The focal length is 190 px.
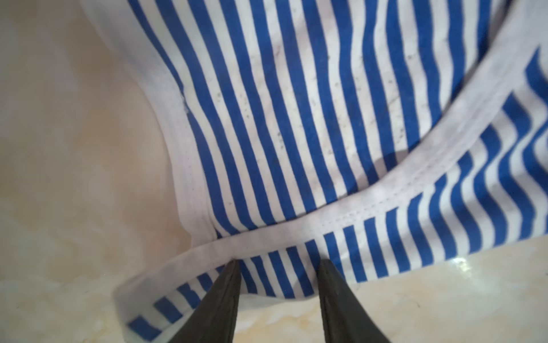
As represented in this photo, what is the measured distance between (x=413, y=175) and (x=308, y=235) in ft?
0.162

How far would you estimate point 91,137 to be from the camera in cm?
8.4

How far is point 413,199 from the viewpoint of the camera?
8.1 cm

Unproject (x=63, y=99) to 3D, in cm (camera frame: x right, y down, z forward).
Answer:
(-8.9, -2.6, 8.0)

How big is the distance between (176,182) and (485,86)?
12.5 centimetres

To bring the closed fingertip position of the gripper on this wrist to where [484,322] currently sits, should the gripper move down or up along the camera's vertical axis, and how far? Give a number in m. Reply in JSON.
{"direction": "down", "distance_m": 0.028}

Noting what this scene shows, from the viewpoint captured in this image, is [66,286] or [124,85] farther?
[66,286]

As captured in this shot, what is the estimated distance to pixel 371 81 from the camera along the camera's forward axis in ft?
0.236

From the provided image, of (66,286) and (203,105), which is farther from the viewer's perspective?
(66,286)

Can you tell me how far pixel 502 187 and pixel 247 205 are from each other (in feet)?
0.344

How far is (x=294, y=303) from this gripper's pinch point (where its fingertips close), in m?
0.024

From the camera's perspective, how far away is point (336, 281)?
3.04 inches

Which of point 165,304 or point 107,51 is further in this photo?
point 165,304

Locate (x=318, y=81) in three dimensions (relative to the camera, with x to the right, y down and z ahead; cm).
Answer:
(1.7, -3.0, 7.3)

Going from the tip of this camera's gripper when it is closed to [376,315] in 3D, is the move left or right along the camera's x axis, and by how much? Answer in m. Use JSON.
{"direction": "right", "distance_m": 0.055}

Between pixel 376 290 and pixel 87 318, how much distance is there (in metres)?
0.166

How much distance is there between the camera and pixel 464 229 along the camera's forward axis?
8.2 cm

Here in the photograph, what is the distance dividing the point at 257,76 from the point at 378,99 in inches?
1.86

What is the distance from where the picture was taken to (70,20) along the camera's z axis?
0.072 m

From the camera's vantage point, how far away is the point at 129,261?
10.1 cm

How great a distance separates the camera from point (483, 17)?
6.3 centimetres

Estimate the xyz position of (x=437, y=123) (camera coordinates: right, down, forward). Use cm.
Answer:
(6.2, -1.5, 7.4)

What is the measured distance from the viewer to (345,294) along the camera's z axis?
7.1 cm

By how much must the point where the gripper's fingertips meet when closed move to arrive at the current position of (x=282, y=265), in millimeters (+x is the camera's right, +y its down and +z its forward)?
(3, -5, -1)
